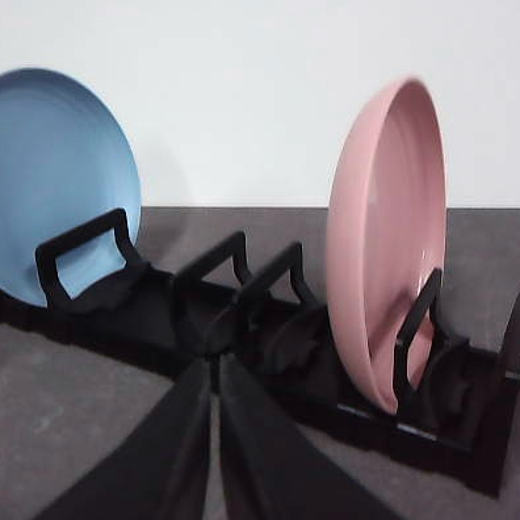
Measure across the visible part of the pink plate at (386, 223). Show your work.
Actual span ≈ 17.5 cm
Edges: (385, 88), (385, 410)
Span in pixels = 410 − 88 = 322 px
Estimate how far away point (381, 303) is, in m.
0.404
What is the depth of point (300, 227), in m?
0.689
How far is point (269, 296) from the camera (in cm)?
48.9
